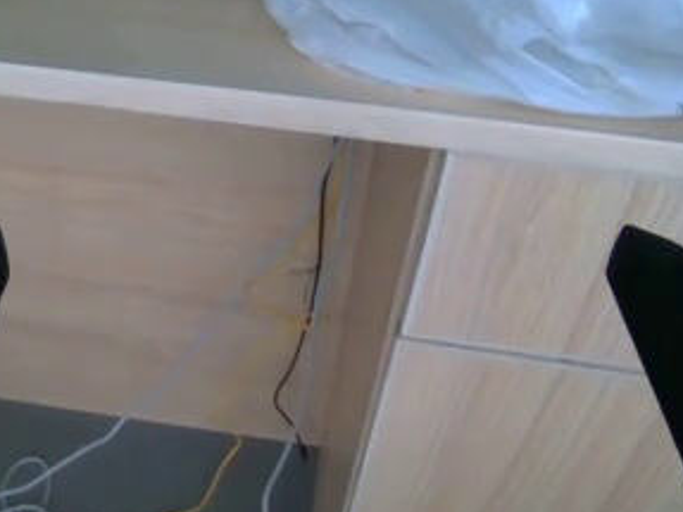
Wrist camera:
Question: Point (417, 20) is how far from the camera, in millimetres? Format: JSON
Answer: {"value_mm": 358}

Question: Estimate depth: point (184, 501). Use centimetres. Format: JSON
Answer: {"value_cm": 123.0}

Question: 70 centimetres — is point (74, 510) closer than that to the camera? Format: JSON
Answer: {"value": false}

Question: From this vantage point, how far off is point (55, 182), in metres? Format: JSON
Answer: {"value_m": 0.999}

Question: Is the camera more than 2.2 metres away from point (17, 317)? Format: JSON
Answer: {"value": false}

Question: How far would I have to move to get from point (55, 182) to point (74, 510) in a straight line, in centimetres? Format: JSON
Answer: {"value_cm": 55.1}

